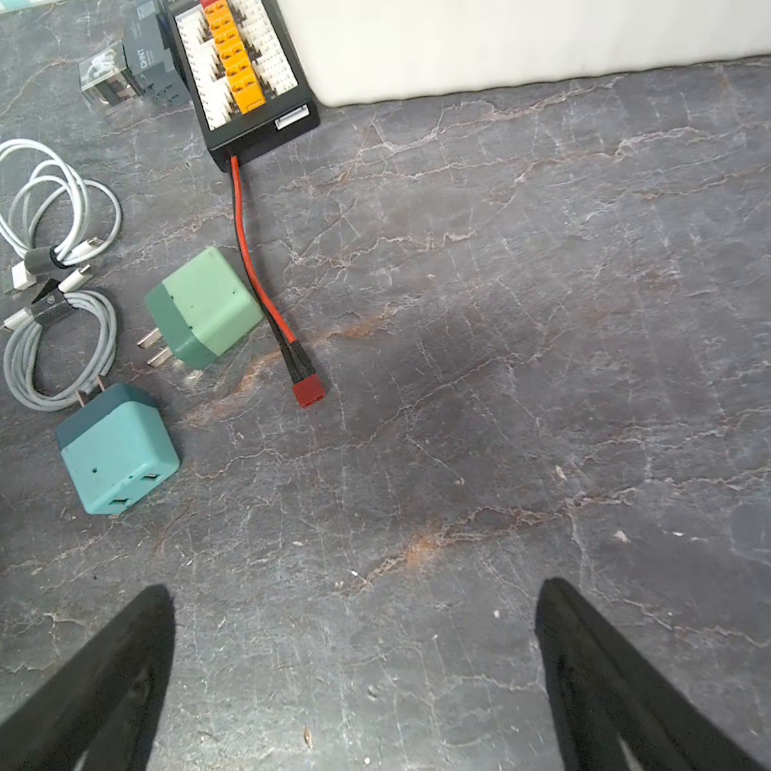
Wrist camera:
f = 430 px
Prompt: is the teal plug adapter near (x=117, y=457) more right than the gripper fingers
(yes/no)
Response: No.

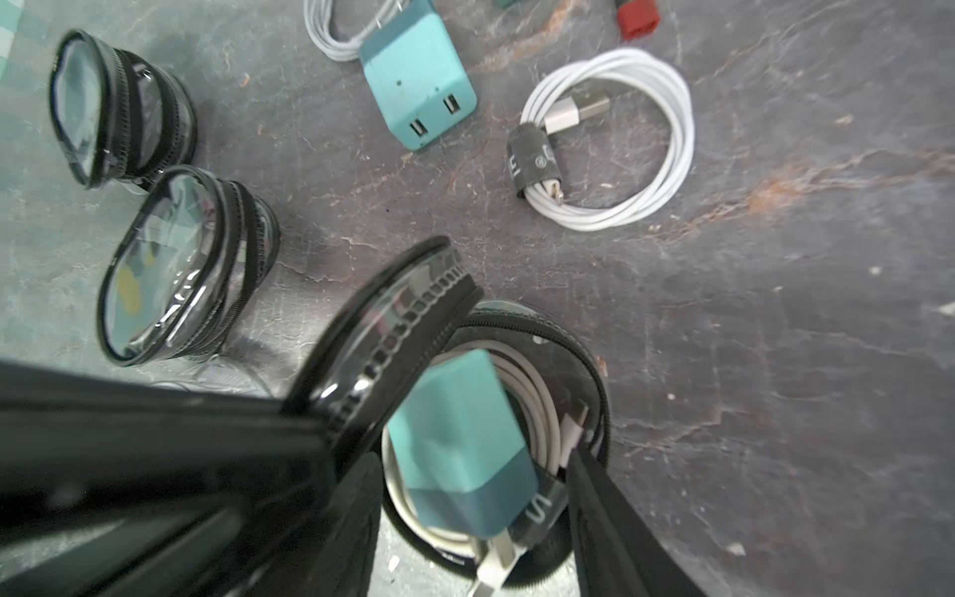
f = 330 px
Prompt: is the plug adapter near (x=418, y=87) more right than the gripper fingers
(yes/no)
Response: No.

